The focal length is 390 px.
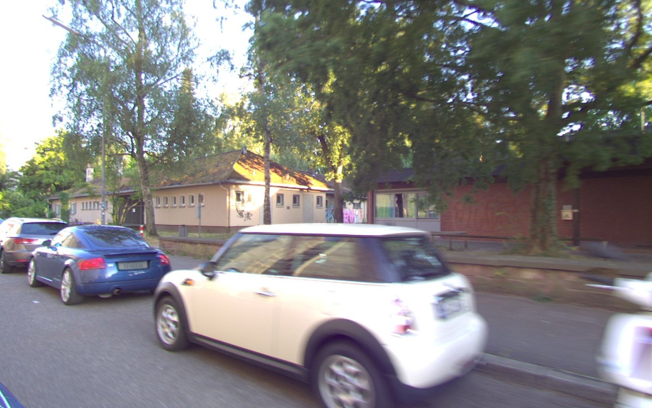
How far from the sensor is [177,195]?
90.8ft

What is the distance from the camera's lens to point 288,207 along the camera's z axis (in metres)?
27.3

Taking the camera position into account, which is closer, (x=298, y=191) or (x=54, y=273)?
(x=54, y=273)

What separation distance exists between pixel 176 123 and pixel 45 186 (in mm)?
45585

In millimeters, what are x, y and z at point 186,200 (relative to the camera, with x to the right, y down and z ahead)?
(-9814, -228, 26800)

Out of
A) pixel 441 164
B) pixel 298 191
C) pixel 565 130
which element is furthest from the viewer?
pixel 298 191

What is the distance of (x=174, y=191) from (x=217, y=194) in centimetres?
542

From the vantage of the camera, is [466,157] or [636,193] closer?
[466,157]

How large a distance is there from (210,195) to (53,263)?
1828 cm

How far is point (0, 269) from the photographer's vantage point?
975 cm

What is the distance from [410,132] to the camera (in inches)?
488

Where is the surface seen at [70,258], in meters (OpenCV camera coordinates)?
(-4.38, 0.90, 6.42)

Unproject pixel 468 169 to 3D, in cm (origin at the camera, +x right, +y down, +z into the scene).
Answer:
(565, -133, 1565)

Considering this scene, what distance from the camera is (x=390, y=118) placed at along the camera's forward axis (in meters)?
8.31

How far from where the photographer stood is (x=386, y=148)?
9.67 m

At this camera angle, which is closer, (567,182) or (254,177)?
(567,182)

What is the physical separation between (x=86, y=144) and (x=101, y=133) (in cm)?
110

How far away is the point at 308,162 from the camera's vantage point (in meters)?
28.0

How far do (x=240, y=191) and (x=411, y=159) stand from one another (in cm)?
1354

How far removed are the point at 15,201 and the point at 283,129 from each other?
144 feet

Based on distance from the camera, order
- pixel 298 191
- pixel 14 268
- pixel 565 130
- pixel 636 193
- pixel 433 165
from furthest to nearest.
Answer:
pixel 298 191
pixel 636 193
pixel 433 165
pixel 14 268
pixel 565 130

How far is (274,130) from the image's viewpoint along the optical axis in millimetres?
15369

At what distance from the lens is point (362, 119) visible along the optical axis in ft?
33.5
